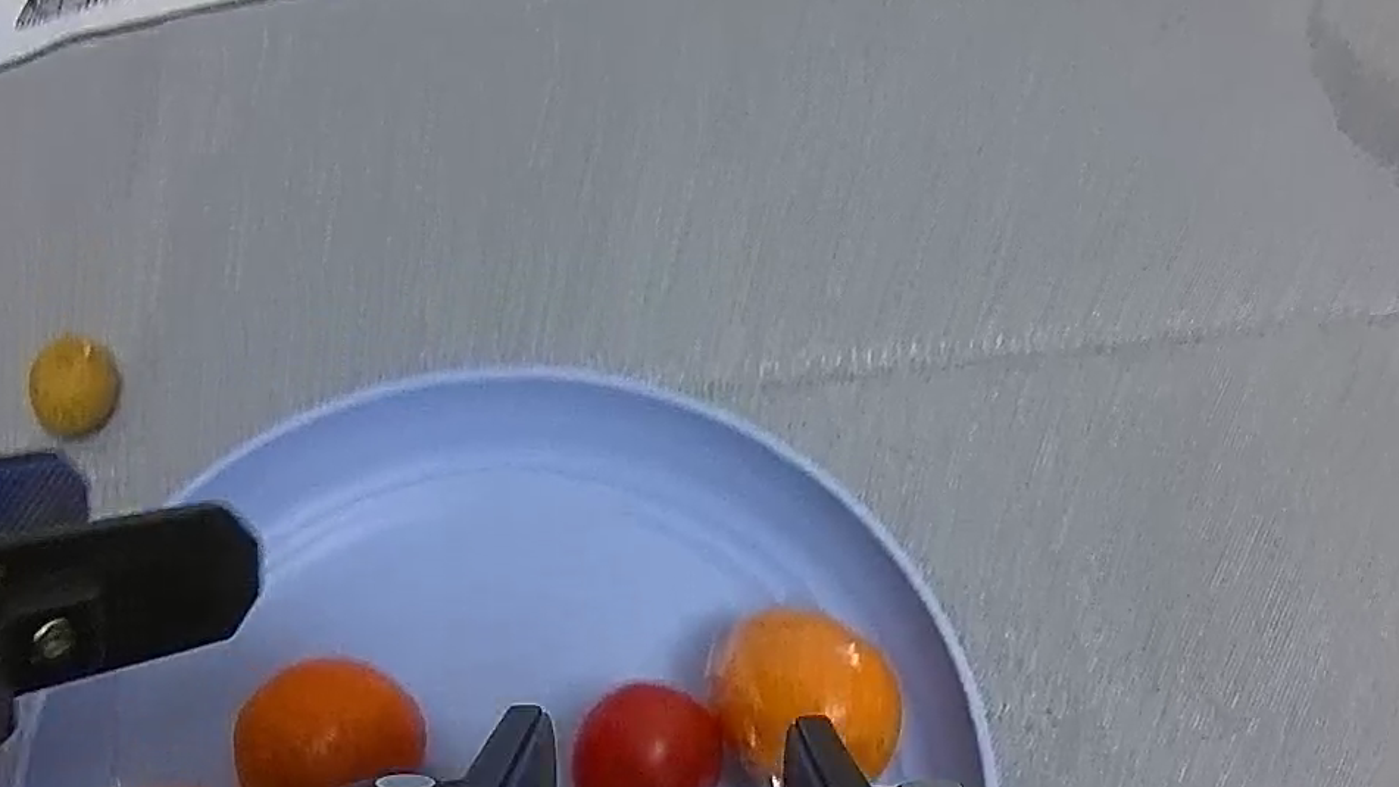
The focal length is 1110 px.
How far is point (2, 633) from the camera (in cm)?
10.6
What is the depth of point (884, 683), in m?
0.205
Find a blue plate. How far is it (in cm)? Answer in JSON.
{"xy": [505, 539], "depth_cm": 25.4}
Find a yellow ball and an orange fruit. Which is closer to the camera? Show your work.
Yellow ball: pixel (72, 380), depth ≈ 27.5 cm
Orange fruit: pixel (783, 665), depth ≈ 20.6 cm
Comparison: 20.6 < 27.5
Answer: orange fruit
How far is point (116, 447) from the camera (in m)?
0.282
